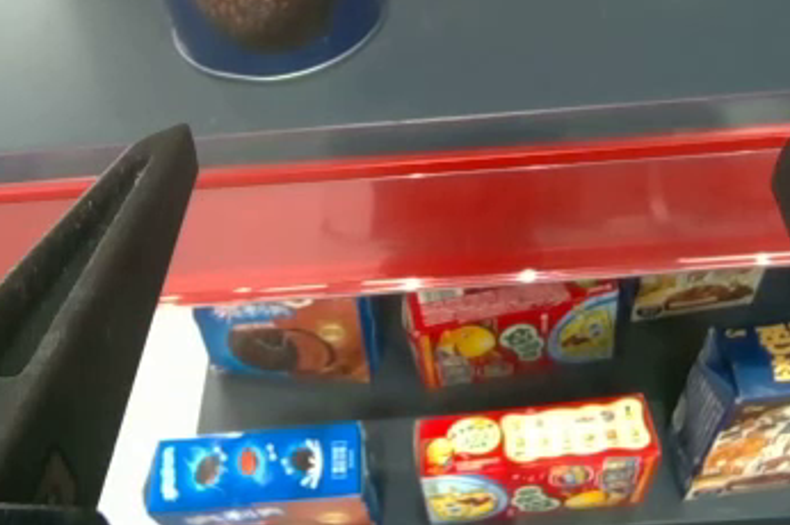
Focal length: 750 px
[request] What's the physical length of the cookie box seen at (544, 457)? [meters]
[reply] About 0.146 meters.
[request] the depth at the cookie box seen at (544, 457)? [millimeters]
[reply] About 452 millimeters.
